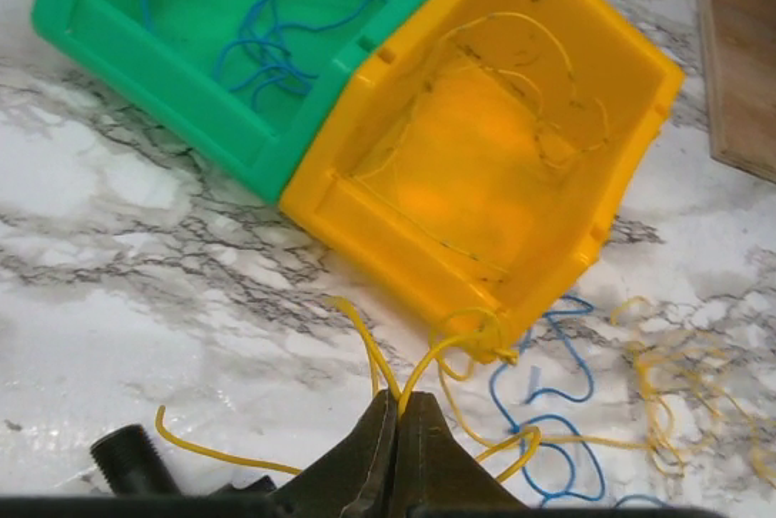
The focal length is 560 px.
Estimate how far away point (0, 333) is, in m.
0.22
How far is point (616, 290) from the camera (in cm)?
33.5
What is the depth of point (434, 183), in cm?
30.5
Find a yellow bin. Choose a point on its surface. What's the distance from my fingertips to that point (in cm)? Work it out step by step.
Where the fingertips would meet: at (407, 407), depth ≈ 14.9 cm
Yellow bin: at (467, 169), depth ≈ 31.5 cm
Ahead = object depth − fingertip depth = 31.5 − 14.9 = 16.6 cm
Right of the fingertips ≈ 2.6 cm
Down from the fingertips ≈ -11.3 cm
Total distance = √(ahead² + right² + down²) = √(16.6² + 2.6² + (-11.3)²) = 20.2 cm
